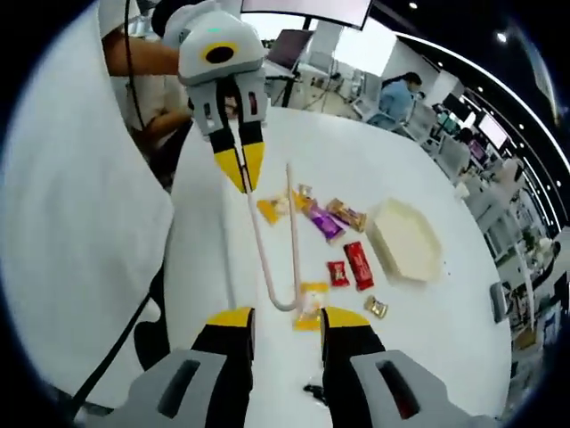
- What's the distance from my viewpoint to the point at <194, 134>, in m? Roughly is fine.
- Maybe 0.42 m.
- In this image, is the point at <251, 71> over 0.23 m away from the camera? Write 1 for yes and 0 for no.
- 0
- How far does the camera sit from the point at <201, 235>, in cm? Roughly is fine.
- 27 cm, roughly.
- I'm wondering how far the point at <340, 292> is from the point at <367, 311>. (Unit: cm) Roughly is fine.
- Estimated: 6 cm.
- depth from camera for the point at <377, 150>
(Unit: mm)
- Somewhere near 601 mm.
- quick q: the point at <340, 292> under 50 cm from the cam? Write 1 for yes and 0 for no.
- 1
